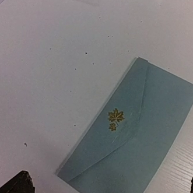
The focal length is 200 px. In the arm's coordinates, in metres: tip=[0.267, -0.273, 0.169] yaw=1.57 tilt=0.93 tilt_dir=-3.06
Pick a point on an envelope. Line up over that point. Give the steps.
Envelope: at (131, 134)
Spot straight below the gripper: (127, 181)
Offset right in the picture: about 0.007 m
Offset up in the picture: about 0.064 m
Picture right, in the arm's axes = (cos(yaw), sin(yaw)) = (cos(1.57), sin(1.57)) = (0.001, 1.000)
Picture up, in the arm's axes = (-sin(yaw), cos(yaw)) = (-1.000, 0.001)
Move = offset right * picture right + offset up * picture up = 0.007 * (0.001, 1.000) + 0.064 * (-1.000, 0.001) = (-0.064, 0.007) m
New position = tip + move = (0.267, -0.273) + (-0.064, 0.007) = (0.203, -0.266) m
Length of the move = sqrt((-0.064)^2 + 0.007^2) = 0.064 m
Lined up before the move (within 0.02 m)? 0.064 >= 0.02, so no
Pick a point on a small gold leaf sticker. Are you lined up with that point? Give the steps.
Small gold leaf sticker: at (116, 118)
Spot straight below the gripper: (127, 181)
Offset right in the picture: about -0.013 m
Offset up in the picture: about 0.088 m
Picture right, in the arm's axes = (cos(yaw), sin(yaw)) = (cos(1.57), sin(1.57)) = (0.001, 1.000)
Picture up, in the arm's axes = (-sin(yaw), cos(yaw)) = (-1.000, 0.001)
Move = offset right * picture right + offset up * picture up = -0.013 * (0.001, 1.000) + 0.088 * (-1.000, 0.001) = (-0.088, -0.013) m
New position = tip + move = (0.267, -0.273) + (-0.088, -0.013) = (0.179, -0.286) m
Length of the move = sqrt((-0.088)^2 + (-0.013)^2) = 0.089 m
Lined up (within 0.02 m)? 0.089 >= 0.02, so no
